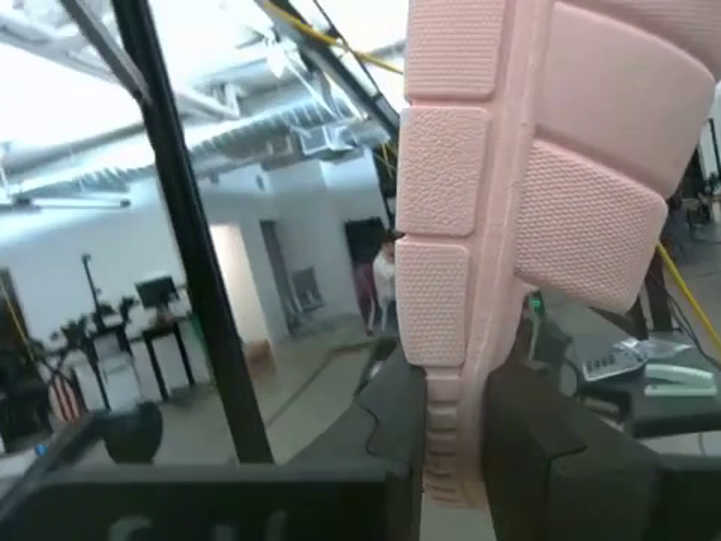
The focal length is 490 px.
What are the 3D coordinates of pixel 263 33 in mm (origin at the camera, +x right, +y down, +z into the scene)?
(-822, -2035, 4287)

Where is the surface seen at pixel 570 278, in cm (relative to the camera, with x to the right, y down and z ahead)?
(3.8, 0.2, 8.6)

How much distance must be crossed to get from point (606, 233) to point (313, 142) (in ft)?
18.28

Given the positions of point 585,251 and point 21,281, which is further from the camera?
point 21,281

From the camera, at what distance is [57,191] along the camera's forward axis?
521.9 cm

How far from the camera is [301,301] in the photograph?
5.70m

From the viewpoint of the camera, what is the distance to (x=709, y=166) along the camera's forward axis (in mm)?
5581

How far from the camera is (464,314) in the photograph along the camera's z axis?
88 mm

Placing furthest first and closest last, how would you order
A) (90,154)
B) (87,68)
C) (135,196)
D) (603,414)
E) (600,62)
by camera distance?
(135,196), (90,154), (87,68), (603,414), (600,62)

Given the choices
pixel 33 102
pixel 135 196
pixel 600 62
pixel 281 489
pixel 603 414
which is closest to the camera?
pixel 281 489

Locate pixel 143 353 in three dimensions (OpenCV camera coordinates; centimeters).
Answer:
(-231.4, 89.8, 544.5)

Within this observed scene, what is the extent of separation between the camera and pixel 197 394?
220.32 inches

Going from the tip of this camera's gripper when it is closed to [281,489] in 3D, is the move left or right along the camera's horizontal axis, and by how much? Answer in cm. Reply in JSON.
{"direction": "left", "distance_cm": 2.6}

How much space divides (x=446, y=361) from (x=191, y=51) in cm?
487.8

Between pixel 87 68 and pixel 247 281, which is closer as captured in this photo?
pixel 87 68

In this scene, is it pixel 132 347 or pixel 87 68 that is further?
pixel 132 347

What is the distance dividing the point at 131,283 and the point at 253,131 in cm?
208.9

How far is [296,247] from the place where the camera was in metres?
5.65

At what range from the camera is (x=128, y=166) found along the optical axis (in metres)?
5.17

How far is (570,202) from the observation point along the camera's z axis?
0.08 metres

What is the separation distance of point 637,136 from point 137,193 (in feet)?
19.63

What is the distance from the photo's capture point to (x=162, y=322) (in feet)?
18.07

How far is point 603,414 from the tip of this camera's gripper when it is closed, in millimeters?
983

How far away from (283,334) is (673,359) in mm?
4996

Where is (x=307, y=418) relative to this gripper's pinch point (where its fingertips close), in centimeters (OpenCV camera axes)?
(-43.7, 116.4, 383.3)

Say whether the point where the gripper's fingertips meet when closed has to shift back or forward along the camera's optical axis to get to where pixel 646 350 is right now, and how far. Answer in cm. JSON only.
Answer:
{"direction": "forward", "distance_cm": 95.5}

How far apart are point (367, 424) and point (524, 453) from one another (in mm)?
23
